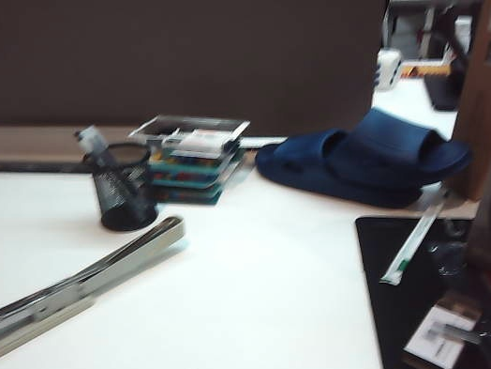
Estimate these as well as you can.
Ignore everything else; how wide is the blue slipper? Report lengths in centimetres. A rough figure will do. Number only. 9
